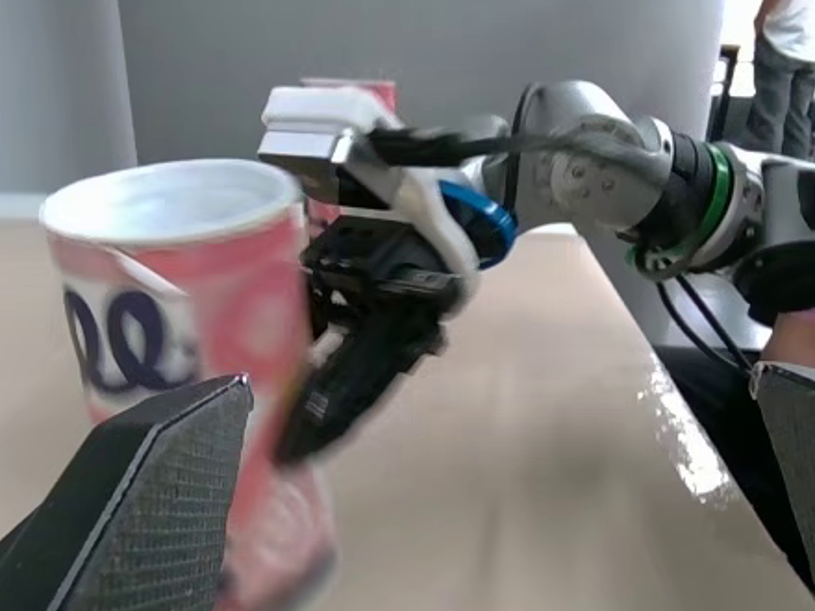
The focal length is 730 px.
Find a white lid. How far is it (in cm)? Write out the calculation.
Location: (184, 202)
Opposite edges: (41, 220), (296, 186)
Size in the image = √((296 − 41)² + (220 − 186)²) = 257 px
Physical size ≈ 6.8 cm
Distance = focal length × physical size / size in the image = 730 × 6.8 / 257 = 19.3 cm
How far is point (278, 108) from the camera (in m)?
0.26
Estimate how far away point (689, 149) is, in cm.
37.0
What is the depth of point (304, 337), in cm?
23.6
